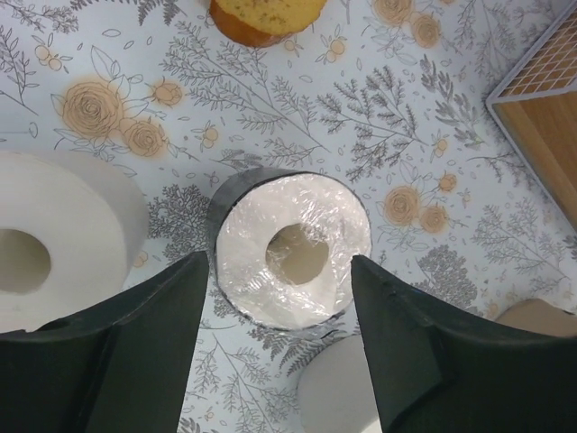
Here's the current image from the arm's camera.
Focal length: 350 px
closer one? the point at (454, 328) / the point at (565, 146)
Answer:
the point at (454, 328)
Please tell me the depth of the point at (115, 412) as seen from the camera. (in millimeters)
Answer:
~73 mm
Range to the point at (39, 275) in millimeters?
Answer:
~184 mm
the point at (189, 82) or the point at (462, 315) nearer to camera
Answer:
the point at (462, 315)
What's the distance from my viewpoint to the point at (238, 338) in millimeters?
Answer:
~326 mm
